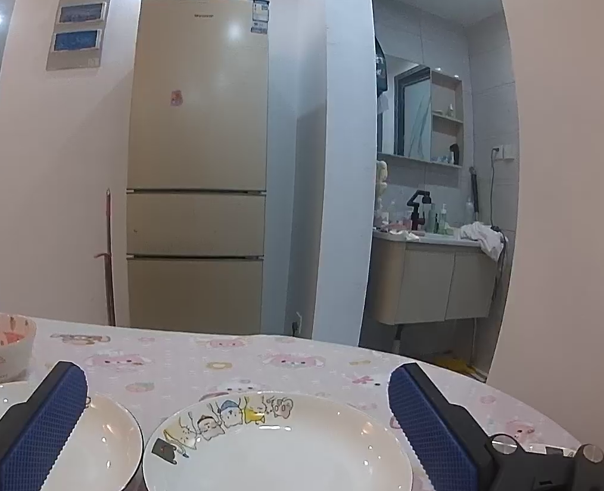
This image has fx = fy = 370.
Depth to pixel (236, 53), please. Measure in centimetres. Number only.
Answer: 126.4
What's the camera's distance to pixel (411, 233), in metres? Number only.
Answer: 1.673
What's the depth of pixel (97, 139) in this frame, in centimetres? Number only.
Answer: 158.2
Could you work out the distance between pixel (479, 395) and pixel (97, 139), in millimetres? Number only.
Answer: 1861
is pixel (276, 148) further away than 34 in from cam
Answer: Yep
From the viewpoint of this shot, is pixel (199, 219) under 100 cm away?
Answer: Nope
